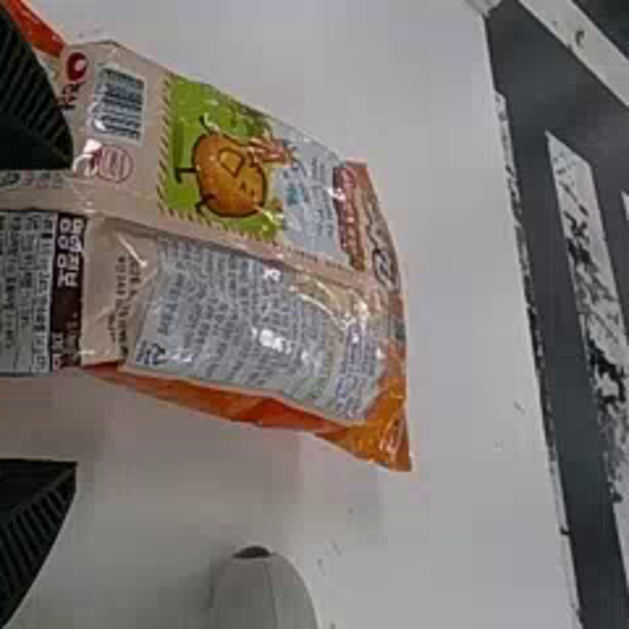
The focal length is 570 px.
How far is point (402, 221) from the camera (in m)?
0.41
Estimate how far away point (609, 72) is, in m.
3.54
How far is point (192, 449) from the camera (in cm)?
25.8
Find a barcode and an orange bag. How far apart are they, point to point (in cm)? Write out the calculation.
Barcode: at (119, 87), depth ≈ 21.1 cm
Orange bag: at (213, 307), depth ≈ 20.4 cm
Offset across the image ≈ 9.0 cm
Depth offset = 21.1 - 20.4 = 0.7 cm
Distance = √(offset across the image² + depth offset²) = √(9.0² + 0.7²) = 9.0 cm
